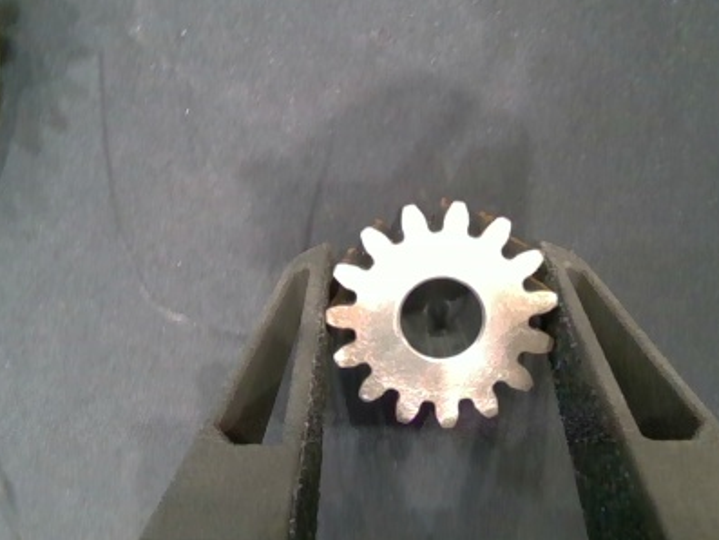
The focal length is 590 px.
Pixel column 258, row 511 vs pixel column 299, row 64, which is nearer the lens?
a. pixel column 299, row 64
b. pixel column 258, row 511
b
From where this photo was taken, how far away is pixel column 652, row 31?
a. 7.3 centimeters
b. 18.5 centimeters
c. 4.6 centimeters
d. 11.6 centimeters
d
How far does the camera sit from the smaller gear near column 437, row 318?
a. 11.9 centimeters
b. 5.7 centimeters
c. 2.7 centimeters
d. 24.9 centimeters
a
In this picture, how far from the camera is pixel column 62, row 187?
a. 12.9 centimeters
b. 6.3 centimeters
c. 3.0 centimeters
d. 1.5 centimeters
a
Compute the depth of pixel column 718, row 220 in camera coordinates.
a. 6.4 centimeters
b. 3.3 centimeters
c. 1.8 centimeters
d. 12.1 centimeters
d
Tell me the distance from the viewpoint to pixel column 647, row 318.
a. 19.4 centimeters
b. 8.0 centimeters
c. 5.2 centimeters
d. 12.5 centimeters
d
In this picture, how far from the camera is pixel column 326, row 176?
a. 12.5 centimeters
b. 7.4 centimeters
a
